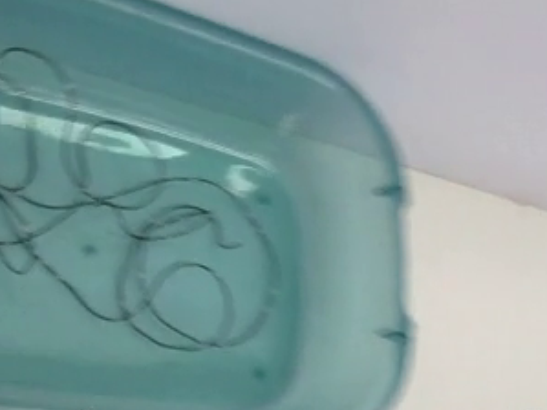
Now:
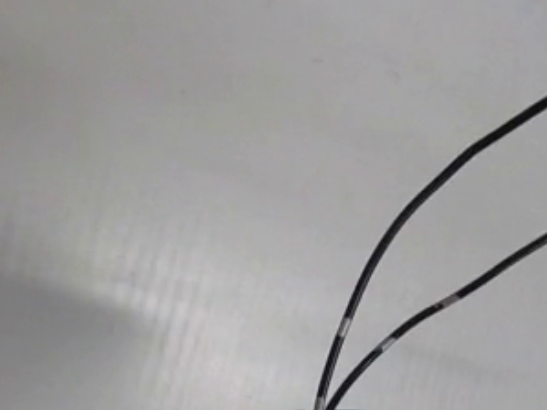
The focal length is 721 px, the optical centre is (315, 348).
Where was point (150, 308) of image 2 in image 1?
out of view
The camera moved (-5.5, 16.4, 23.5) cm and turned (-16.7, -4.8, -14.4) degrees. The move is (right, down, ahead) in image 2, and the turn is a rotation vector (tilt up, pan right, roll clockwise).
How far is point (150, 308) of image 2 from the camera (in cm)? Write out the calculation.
Same point in image 1: out of view, so can't triangulate
Estimated depth: about 22.3 cm
